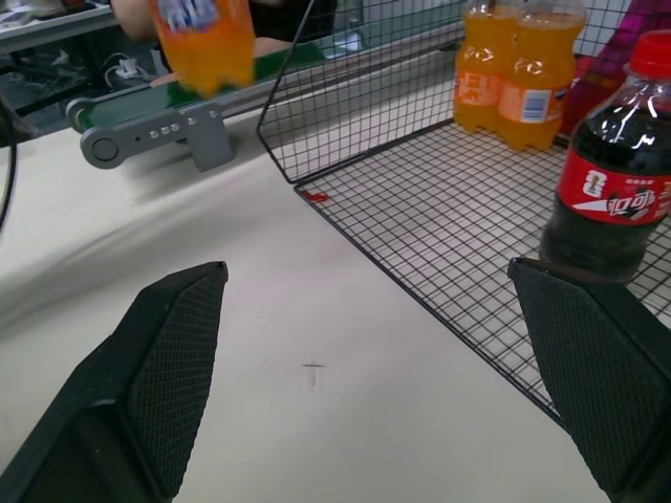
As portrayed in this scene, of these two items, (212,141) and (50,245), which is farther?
(212,141)

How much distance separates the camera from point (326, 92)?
20.07 inches

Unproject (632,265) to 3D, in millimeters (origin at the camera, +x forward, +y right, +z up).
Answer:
(265, 196, -10)

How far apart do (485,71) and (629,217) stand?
9.56 inches

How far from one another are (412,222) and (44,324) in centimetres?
30.3

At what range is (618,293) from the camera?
71 mm

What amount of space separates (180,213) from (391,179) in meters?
0.210

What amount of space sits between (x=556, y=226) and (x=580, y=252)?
0.071ft

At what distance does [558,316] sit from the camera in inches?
3.13

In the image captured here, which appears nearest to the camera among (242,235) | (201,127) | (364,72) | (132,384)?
(132,384)

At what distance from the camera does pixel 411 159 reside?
440 millimetres

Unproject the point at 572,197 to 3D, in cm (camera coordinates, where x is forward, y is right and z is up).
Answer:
(24.8, 14.7, 3.2)

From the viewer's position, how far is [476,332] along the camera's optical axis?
0.887 feet

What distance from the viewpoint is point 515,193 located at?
0.379 metres

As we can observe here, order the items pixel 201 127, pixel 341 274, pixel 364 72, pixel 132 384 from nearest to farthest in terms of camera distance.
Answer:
1. pixel 132 384
2. pixel 341 274
3. pixel 201 127
4. pixel 364 72

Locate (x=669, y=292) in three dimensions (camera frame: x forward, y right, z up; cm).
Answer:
(28.2, 23.4, -2.9)

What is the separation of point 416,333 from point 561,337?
199mm

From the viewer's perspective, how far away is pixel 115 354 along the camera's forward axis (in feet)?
0.204

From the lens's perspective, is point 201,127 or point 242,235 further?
point 201,127

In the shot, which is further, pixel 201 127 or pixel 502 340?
pixel 201 127

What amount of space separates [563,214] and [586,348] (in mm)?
219

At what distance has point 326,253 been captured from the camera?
340mm

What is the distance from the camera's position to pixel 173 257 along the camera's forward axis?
0.354 m
